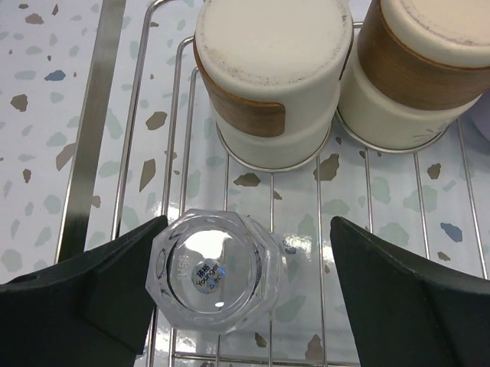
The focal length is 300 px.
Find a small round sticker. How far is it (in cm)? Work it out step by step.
Location: (208, 273)
Opposite edges: (200, 292), (214, 260)
Size in pixels = √((214 − 200)² + (292 − 260)²) = 35 px
Real size ≈ 1.3 cm
Depth = focal length × real size ÷ size in pixels = 300 × 1.3 ÷ 35 = 11.1 cm
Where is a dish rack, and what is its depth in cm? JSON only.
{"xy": [318, 183], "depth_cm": 21.6}
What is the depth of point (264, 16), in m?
0.120
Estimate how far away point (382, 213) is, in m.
0.207
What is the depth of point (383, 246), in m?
0.102
